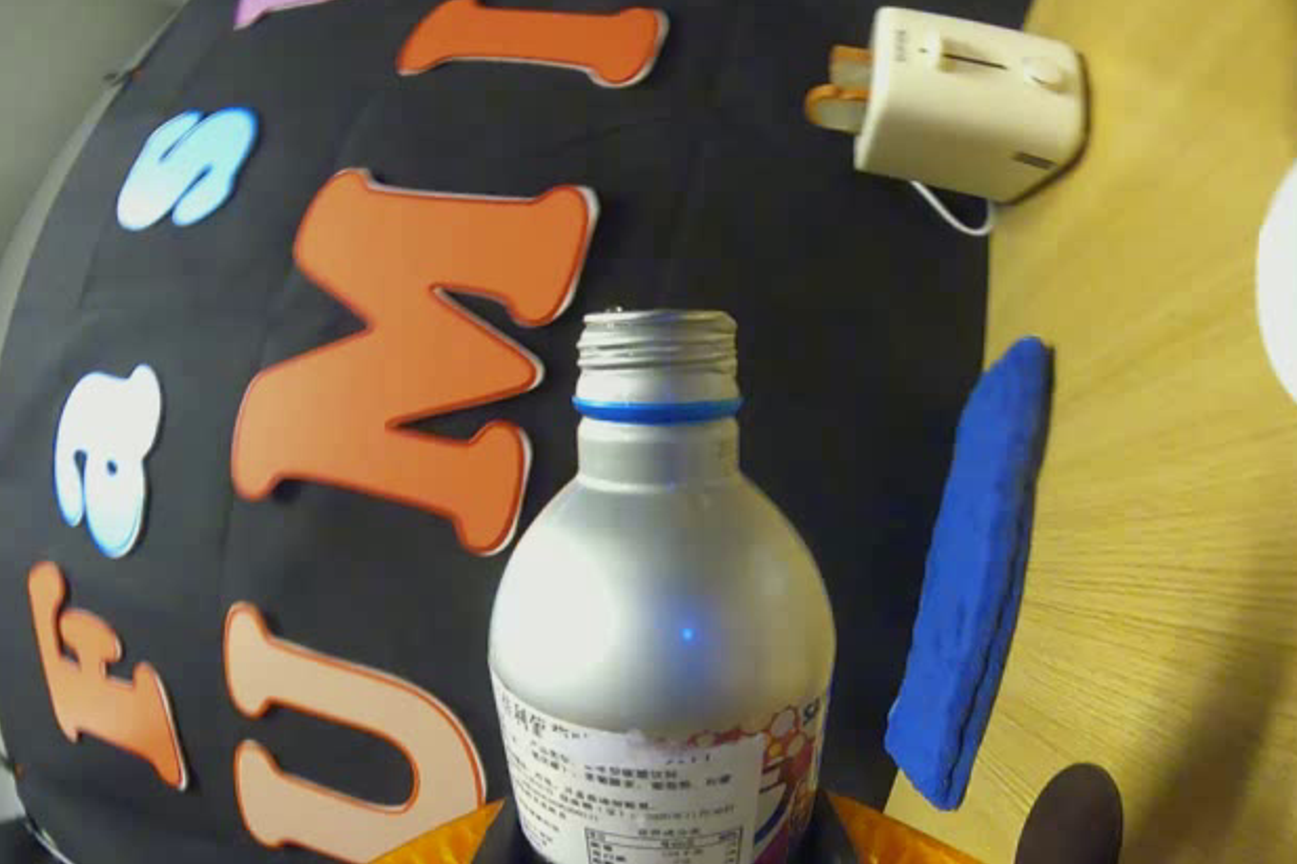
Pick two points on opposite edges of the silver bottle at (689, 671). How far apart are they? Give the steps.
True span ≈ 5.4 cm
Edge pixels: (492, 671), (831, 671)
Span in the image = 831 − 492 = 339 px
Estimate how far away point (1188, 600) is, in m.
0.193
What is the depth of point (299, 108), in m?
0.571
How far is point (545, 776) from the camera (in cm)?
10.2
